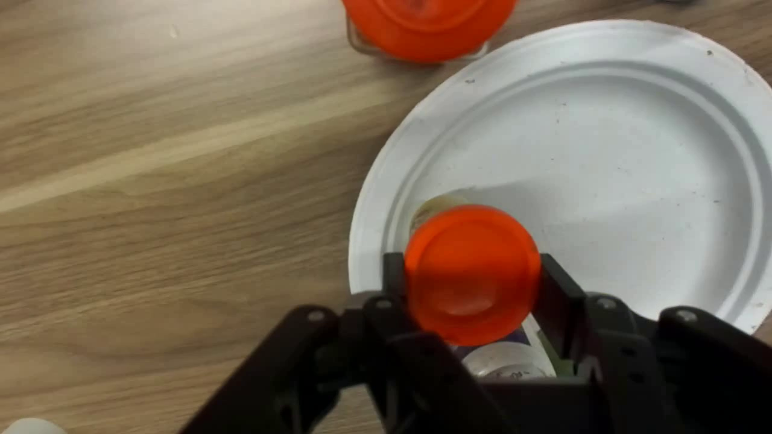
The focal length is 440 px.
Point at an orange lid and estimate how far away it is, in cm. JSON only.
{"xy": [470, 290], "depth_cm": 16.0}
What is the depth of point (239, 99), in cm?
21.3
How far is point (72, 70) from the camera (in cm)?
21.0
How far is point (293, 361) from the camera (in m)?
0.099
